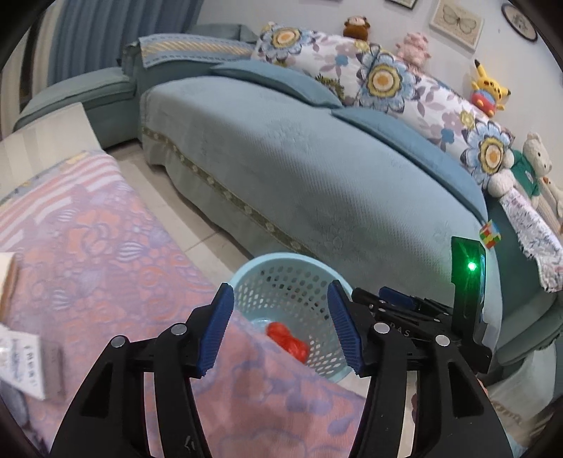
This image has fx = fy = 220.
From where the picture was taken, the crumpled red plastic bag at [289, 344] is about 44 cm away.
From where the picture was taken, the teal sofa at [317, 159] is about 43 cm away.
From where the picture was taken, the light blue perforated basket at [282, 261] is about 44 cm away.
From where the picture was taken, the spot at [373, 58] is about 68 cm away.
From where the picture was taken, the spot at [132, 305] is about 15 cm away.
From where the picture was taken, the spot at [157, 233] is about 20 cm away.
